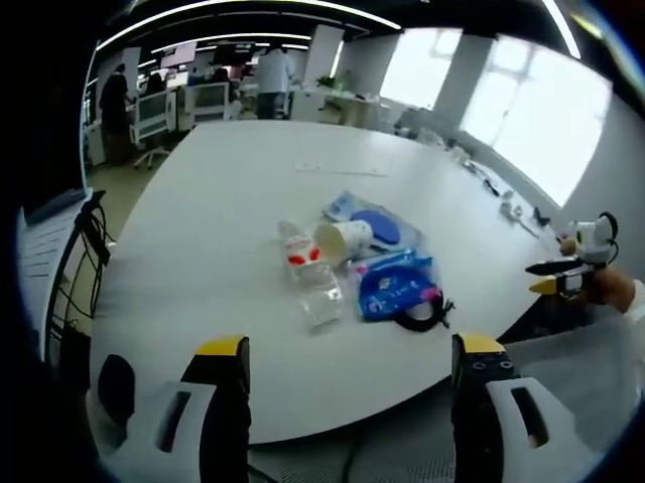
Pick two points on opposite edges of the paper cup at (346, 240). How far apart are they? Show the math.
Actual span ≈ 5.7 cm
Endpoints: (336, 223), (354, 255)
Span in pixels = √((354 - 336)² + (255 - 223)²) = 37 px
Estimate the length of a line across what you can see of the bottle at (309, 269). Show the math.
Actual span ≈ 5.1 cm
Endpoints: (291, 276), (327, 263)
Span in pixels = √((327 - 291)² + (276 - 263)²) = 38 px
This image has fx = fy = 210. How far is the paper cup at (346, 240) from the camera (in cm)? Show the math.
Distance = focal length · actual span / span in pixels = 210 · 5.7 / 37 = 32.4 cm
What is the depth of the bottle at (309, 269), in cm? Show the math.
Distance = focal length · actual span / span in pixels = 210 · 5.1 / 38 = 28.2 cm
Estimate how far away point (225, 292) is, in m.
0.268
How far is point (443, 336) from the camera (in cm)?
29.9
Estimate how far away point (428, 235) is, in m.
0.481
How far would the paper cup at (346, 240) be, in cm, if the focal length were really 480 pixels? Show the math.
Distance = focal length · actual span / span in pixels = 480 · 5.7 / 37 = 73.9 cm
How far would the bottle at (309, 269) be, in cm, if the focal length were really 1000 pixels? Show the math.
Distance = focal length · actual span / span in pixels = 1000 · 5.1 / 38 = 134.2 cm
